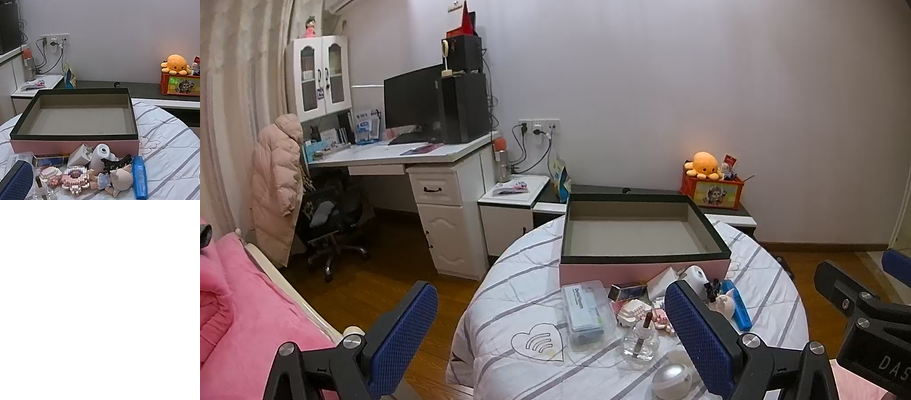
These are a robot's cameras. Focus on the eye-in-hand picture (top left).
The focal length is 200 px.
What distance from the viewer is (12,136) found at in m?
0.403

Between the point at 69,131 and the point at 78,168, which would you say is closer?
the point at 78,168

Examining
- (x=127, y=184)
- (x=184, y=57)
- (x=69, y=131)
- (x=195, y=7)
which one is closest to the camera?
(x=127, y=184)

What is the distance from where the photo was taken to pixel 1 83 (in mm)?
1261

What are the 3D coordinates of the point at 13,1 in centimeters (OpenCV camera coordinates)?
(-69.3, -77.8, 133.8)

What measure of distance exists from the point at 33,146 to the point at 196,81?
1.214 metres

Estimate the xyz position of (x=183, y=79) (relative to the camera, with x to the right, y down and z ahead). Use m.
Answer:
(0.574, -0.148, 1.287)

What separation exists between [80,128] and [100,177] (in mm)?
191

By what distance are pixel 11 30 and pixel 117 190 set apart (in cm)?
145.2

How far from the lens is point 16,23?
55.72 inches

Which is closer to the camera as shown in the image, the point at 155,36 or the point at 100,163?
the point at 100,163

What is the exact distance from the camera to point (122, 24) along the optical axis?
4.624ft

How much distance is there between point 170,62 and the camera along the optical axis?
4.231 feet

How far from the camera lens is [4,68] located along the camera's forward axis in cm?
128.6

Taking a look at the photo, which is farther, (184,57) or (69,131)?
(184,57)

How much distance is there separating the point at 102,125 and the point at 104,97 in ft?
0.366

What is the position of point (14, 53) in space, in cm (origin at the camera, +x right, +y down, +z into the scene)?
(-65.4, -35.5, 138.8)

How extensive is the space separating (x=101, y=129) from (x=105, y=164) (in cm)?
16.1

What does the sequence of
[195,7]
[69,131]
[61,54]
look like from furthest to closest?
1. [61,54]
2. [195,7]
3. [69,131]

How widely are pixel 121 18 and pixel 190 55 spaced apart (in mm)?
603

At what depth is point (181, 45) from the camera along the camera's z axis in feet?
4.582

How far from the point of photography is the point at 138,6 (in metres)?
1.332

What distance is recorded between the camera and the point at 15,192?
0.084 meters
